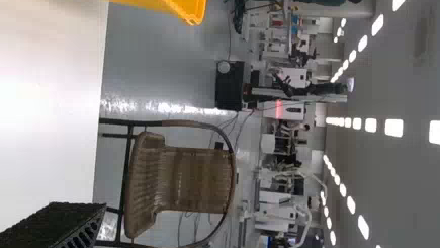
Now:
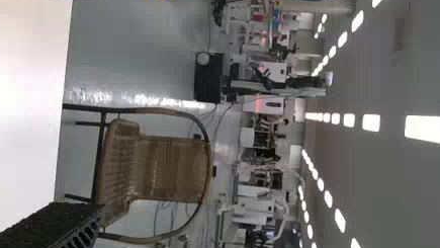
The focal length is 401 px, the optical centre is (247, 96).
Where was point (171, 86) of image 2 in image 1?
[193, 95]
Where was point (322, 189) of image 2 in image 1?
[344, 195]
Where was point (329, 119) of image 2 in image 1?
[350, 124]
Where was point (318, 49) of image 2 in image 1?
[337, 53]
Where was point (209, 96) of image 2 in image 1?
[231, 104]
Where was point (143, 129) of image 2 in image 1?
[168, 140]
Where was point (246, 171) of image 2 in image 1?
[267, 177]
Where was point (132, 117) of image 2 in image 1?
[157, 130]
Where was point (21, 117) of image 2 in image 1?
[62, 142]
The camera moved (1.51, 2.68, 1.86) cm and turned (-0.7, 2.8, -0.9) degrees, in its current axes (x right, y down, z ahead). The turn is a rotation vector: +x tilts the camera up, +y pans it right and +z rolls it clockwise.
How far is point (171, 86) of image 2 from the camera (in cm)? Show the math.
Same point in image 1: (193, 95)
Lens distortion: small
Corrected for the turn = (193, 95) rotated by (0.7, -2.8, 0.9) degrees = (173, 89)
Disparity in y = 89 - 86 = 3 px, too small to triangulate
Estimated depth: about 376.5 cm
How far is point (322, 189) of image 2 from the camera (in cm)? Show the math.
Same point in image 1: (344, 195)
Lens distortion: small
Corrected for the turn = (344, 195) rotated by (0.7, -2.8, 0.9) degrees = (322, 190)
Disparity in y = 190 - 189 = 1 px, too small to triangulate
Estimated depth: about 856.4 cm
